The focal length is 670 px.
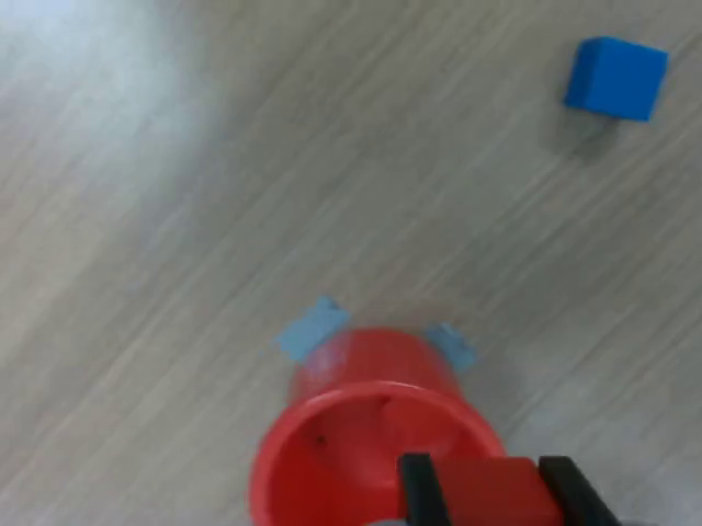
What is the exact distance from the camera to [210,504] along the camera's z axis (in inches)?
12.89

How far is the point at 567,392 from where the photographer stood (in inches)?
12.16

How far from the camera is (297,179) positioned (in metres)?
0.282

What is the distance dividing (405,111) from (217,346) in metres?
0.133

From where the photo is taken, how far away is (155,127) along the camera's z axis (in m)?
0.277

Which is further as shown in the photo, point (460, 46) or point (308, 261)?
point (308, 261)

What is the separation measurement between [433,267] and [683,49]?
0.131 meters

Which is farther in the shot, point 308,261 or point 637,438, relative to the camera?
point 637,438

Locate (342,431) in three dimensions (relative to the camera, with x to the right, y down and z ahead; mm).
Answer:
(-3, 76, 308)

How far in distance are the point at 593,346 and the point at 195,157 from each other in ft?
0.634

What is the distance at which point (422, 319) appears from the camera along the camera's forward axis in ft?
0.983

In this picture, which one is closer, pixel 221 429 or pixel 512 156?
pixel 512 156

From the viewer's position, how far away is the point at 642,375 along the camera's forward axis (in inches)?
12.06

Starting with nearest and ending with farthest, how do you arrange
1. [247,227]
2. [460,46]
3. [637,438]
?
[460,46], [247,227], [637,438]

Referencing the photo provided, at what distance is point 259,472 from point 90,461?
12.7 centimetres

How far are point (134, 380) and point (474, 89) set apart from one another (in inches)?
7.78

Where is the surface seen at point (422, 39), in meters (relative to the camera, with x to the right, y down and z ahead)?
(0.029, -0.089, 0.267)

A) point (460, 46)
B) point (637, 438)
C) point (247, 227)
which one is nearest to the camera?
point (460, 46)

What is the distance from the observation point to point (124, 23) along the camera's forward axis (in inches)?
10.47

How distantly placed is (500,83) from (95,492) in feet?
0.867

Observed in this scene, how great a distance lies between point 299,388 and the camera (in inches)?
10.40

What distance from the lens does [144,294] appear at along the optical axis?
0.298 metres

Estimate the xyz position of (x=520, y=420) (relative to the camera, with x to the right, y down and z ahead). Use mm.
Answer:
(79, 72, 313)
